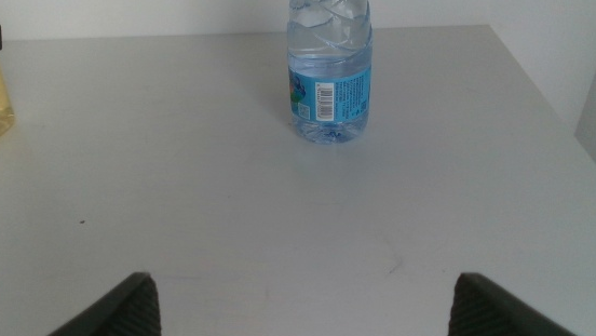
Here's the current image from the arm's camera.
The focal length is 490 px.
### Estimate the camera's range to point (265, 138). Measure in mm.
Point (265, 138) sits about 424 millimetres away.

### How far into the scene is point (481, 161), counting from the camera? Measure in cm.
I'd say 38.9 centimetres.

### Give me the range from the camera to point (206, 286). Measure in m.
It's roughly 0.288 metres from the lens.

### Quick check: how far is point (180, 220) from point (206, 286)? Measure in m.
Estimated: 0.066 metres.

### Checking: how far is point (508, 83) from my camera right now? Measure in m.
It's 0.498 metres away.

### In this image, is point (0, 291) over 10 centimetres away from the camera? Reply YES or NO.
YES.

